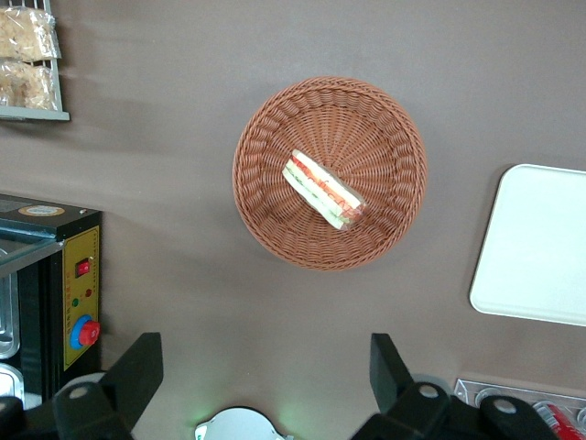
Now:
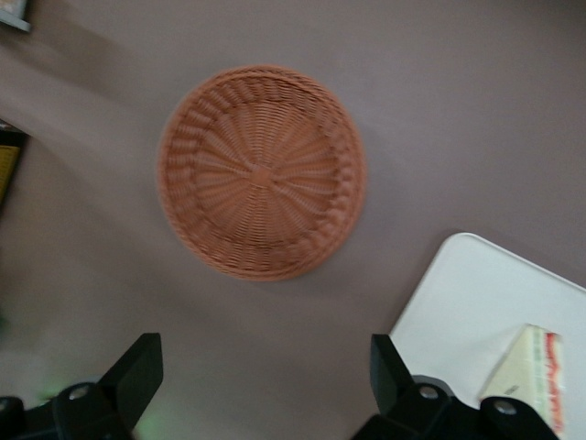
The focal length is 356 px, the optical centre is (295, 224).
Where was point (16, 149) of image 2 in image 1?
[98, 228]
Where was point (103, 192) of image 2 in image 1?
[186, 238]
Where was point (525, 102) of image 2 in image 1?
[541, 31]
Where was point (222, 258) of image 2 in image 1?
[316, 258]
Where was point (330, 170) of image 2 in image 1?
[386, 150]
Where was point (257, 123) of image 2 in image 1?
[308, 131]
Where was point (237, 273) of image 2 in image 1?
[336, 267]
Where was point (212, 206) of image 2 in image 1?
[290, 217]
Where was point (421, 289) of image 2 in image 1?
[492, 225]
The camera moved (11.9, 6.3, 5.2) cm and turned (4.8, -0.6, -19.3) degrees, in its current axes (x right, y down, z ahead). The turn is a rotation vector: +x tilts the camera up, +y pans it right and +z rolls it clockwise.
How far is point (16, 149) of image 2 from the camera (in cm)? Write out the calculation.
Same point in image 1: (98, 228)
Lens distortion: small
With the camera's turn undone = (98, 228) rotated by (-4.8, 0.6, 19.3) degrees = (108, 193)
Disparity in x = 108 - 16 = 92 px
Pixels from centre = 108 - 295 = -187 px
Depth = (focal length * move right - pixels from centre * move ahead) / disparity = (356 * 11.9 - (-187) * 5.2) / 92 = (4236.4 - (-972.4)) / 92 = 5208.8 / 92 = 56.6 cm
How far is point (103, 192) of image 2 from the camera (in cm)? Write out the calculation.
Same point in image 1: (186, 238)
Lens distortion: small
With the camera's turn undone = (186, 238) rotated by (-4.8, 0.6, 19.3) degrees = (186, 231)
Disparity in x = 186 - 103 = 83 px
Pixels from centre = 186 - 295 = -109 px
Depth = (focal length * move right - pixels from centre * move ahead) / disparity = (356 * 11.9 - (-109) * 5.2) / 83 = (4236.4 - (-566.8)) / 83 = 4803.2 / 83 = 57.9 cm
